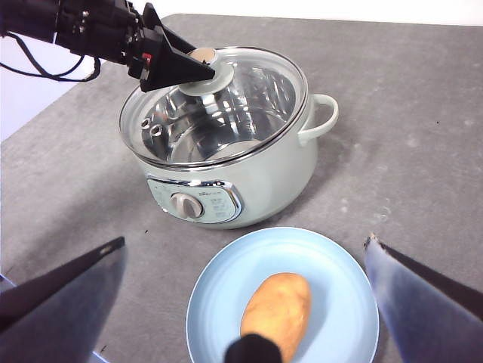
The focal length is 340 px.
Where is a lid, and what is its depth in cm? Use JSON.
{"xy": [212, 121], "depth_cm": 52.0}
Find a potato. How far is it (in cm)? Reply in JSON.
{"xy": [277, 311], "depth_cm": 32.1}
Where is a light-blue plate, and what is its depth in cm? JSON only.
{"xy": [220, 281], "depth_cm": 40.9}
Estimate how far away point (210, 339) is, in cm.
36.9
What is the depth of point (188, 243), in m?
0.465
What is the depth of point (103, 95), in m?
0.782
